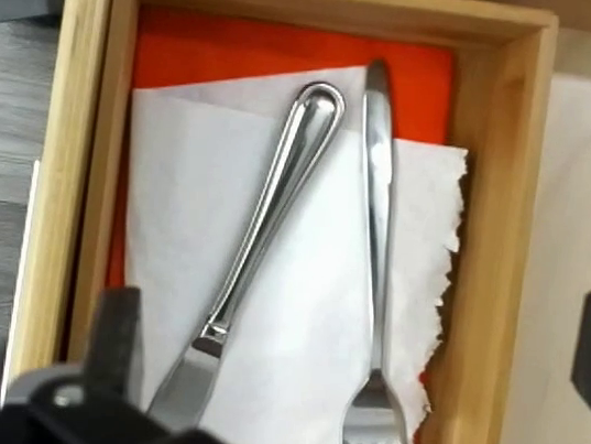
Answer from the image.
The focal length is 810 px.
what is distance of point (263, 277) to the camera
about 320 millimeters
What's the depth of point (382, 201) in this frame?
about 326 millimeters
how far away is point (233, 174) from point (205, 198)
about 15 millimeters
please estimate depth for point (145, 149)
about 307 millimeters
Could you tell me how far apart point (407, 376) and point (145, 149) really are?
about 139 millimeters
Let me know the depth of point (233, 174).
about 315 millimeters
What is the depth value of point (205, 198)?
about 313 millimeters
